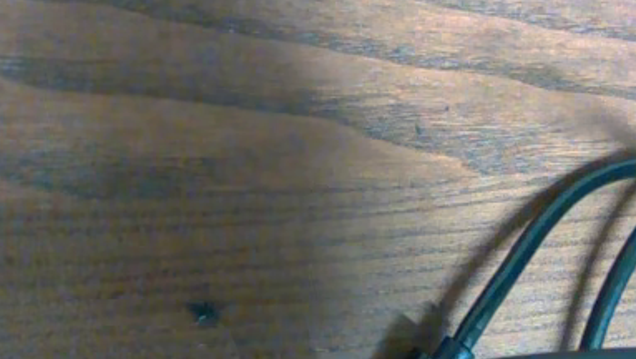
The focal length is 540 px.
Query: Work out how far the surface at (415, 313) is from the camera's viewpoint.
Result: about 116 mm
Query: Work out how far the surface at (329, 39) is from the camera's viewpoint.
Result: about 117 mm
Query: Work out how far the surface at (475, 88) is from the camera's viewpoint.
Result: about 125 mm
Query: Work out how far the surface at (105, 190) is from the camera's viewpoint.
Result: about 101 mm
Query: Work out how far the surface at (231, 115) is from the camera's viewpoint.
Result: about 109 mm
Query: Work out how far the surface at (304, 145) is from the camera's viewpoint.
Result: about 113 mm
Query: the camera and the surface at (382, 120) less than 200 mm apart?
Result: yes
